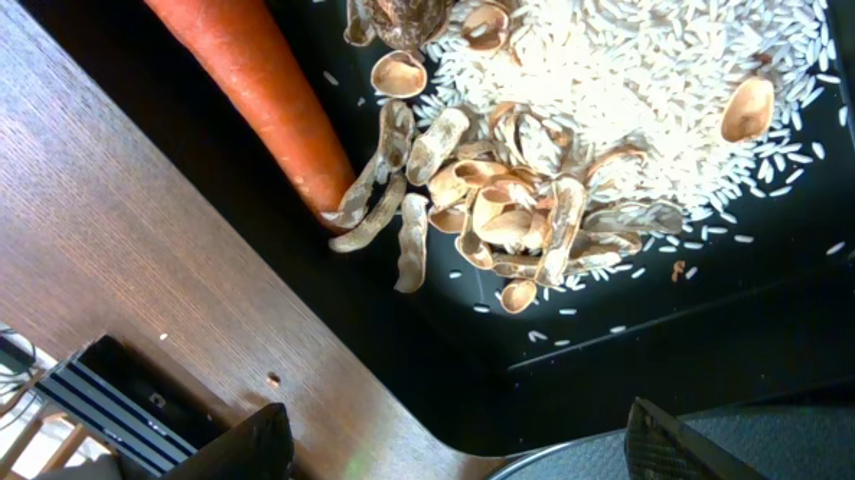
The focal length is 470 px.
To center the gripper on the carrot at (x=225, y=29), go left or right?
Left.
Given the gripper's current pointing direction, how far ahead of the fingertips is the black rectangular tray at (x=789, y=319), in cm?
6.9 cm.
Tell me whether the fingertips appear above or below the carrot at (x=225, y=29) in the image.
Below.
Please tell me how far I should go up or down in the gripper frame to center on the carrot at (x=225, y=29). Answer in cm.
Up: 7.3 cm.
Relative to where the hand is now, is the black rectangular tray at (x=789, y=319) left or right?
Right.
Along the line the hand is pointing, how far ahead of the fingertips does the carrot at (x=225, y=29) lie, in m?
0.076 m.
